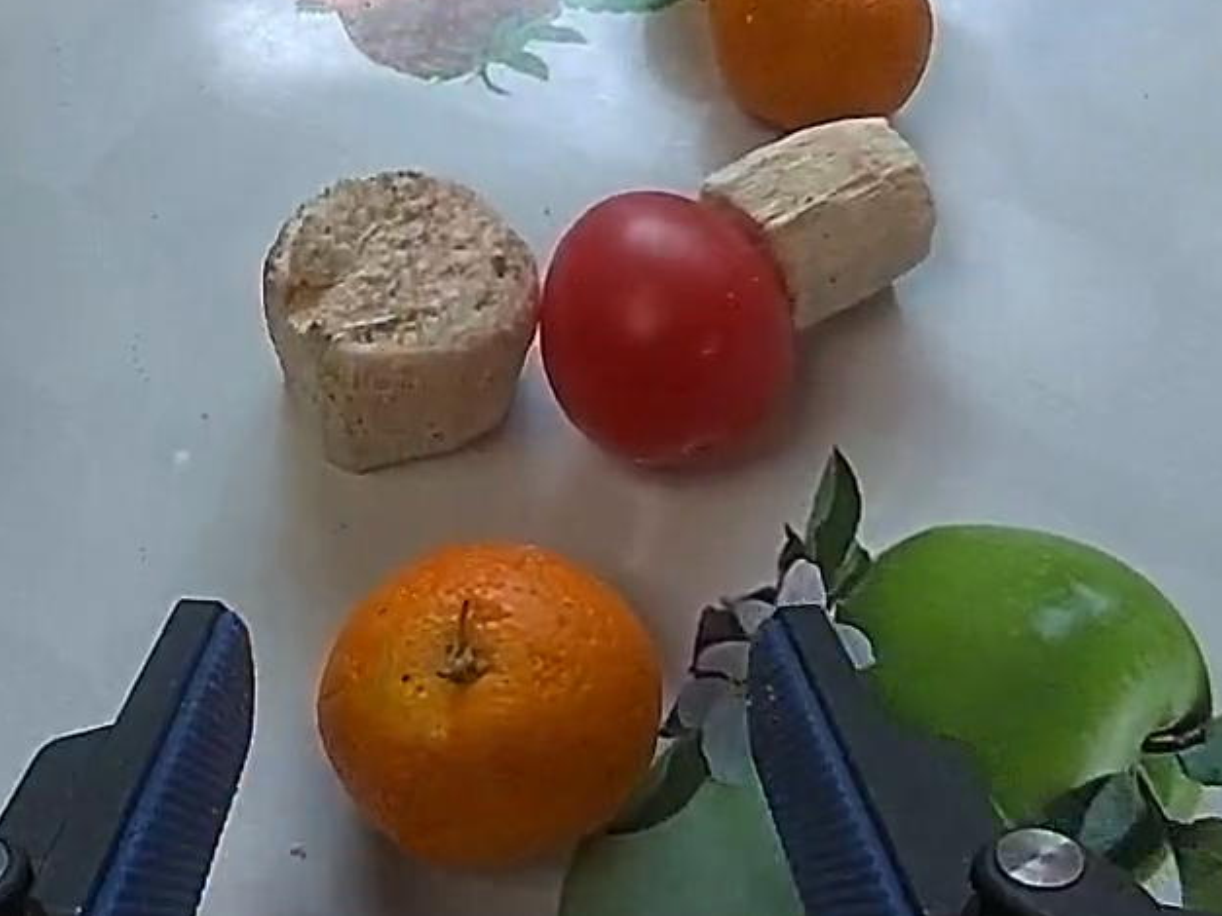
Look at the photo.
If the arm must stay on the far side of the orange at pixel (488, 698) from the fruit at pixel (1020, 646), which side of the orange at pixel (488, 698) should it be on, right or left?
Left
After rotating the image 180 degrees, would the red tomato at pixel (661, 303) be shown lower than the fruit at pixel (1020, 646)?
Yes
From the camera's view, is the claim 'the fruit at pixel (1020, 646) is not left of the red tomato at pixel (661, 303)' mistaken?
No
